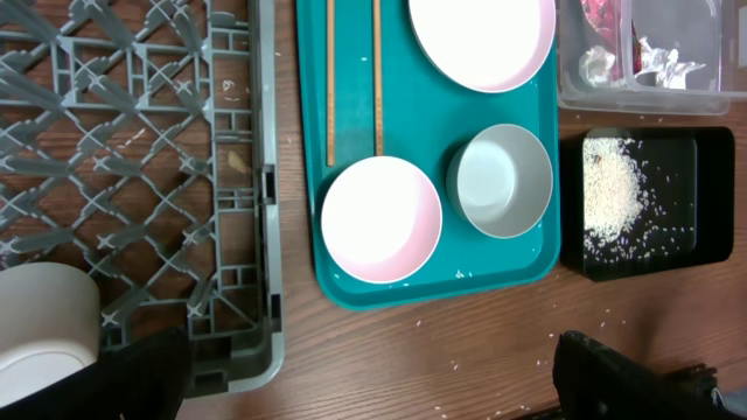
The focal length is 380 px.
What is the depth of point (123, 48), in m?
0.309
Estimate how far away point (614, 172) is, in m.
0.504
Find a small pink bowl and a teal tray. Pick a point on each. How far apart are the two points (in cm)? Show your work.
Small pink bowl: pixel (382, 217), depth ≈ 38.9 cm
Teal tray: pixel (437, 112), depth ≈ 42.0 cm
Difference in the image plane ≈ 13.1 cm
Depth difference = 42.0 - 38.9 = 3.1 cm
Total distance = √(difference in the image plane² + depth difference²) = √(13.1² + 3.1²) = 13.5 cm
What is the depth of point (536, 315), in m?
0.482
